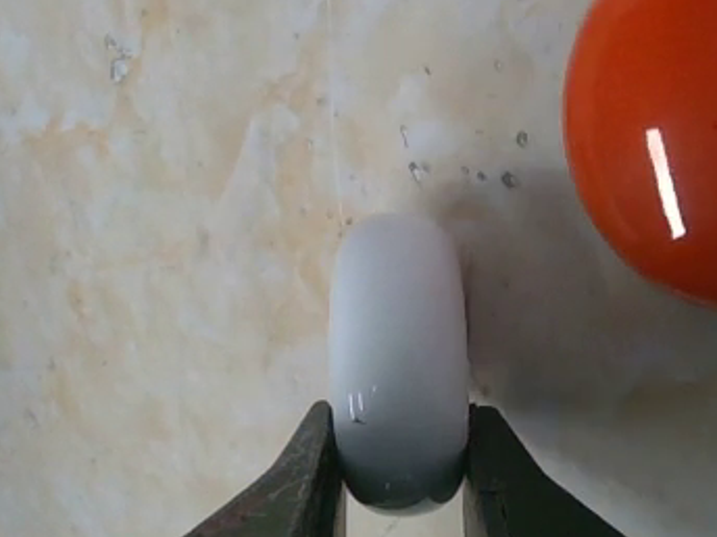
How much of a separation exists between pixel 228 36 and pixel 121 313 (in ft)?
0.34

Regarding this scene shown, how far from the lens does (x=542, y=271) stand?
13.7 centimetres

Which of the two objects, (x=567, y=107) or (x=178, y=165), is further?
(x=178, y=165)

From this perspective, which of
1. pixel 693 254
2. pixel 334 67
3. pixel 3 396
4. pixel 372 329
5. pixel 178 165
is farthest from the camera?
pixel 3 396

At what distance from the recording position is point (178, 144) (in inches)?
8.09

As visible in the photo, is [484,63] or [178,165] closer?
[484,63]

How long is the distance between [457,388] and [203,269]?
11.1 centimetres

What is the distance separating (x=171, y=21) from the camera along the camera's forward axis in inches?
7.67

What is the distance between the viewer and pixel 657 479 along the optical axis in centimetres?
13.0

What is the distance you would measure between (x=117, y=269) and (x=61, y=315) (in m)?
0.05

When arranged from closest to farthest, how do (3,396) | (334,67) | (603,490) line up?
(603,490) < (334,67) < (3,396)

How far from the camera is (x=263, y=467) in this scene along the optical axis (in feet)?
0.71

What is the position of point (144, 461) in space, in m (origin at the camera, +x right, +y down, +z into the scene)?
(-0.068, 0.062, 0.266)

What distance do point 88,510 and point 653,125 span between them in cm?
27.9

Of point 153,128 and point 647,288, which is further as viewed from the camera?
point 153,128

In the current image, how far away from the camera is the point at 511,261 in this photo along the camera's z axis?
14.1 centimetres

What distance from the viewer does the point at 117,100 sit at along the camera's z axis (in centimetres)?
22.1

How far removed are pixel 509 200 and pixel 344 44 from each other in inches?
1.80

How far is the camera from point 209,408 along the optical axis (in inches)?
8.98

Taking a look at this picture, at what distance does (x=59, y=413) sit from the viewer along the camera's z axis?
306mm

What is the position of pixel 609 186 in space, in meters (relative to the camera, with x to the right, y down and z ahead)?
(0.032, -0.010, 0.101)

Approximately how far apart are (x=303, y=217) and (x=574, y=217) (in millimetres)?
67

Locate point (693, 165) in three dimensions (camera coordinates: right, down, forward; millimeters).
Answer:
(38, -12, 91)
